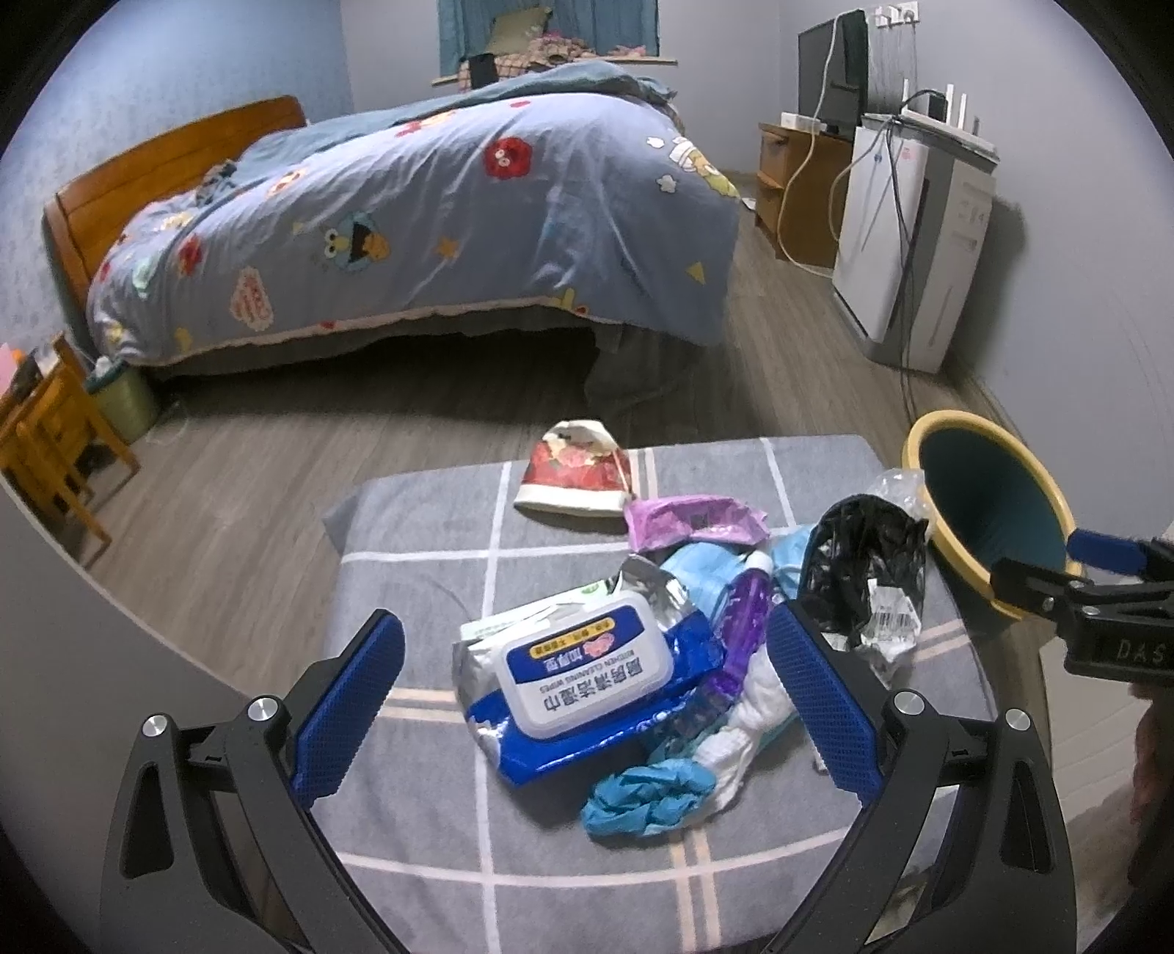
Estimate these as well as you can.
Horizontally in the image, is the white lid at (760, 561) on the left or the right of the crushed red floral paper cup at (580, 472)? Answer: right
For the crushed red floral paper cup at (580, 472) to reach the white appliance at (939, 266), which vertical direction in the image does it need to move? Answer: up
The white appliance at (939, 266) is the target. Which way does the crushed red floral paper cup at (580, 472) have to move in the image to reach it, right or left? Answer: right
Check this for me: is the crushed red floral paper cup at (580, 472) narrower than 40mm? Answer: no
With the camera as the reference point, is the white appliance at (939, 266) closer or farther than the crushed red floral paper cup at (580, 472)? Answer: farther
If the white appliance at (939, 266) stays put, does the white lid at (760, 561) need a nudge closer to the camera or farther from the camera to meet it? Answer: farther
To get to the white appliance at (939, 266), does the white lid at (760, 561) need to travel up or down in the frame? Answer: up
